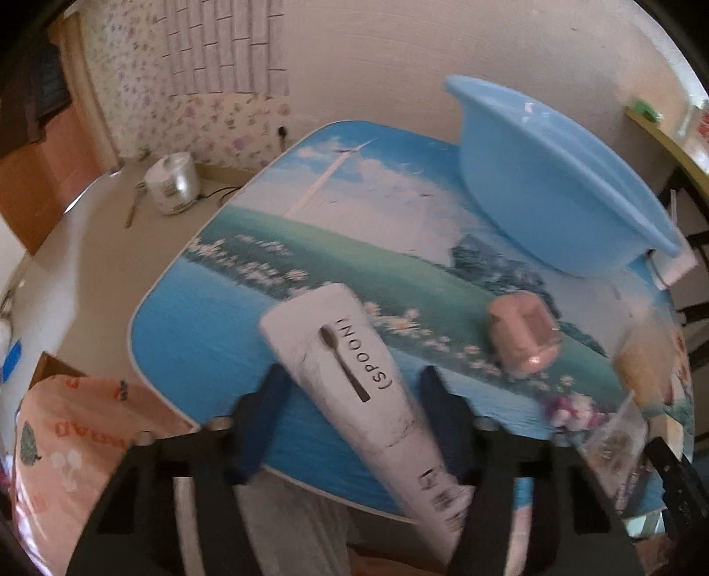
How much larger is the depth of point (214, 176) than that of point (421, 242) (m)? Answer: 0.879m.
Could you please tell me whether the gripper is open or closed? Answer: It is open.
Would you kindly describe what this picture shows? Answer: A dark gripper reaches over a table with a printed landscape of sky, grass and flowers, where a white packet, a large light blue basin, a small pink object and some other small items can be seen.
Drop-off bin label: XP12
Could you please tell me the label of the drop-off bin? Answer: XP12
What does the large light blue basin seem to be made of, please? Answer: Plastic.
Checking: how far is the spoon packet located at (355, 381) from my camera right now (m)? Answer: 0.112m.
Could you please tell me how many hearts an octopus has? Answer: Three hearts.
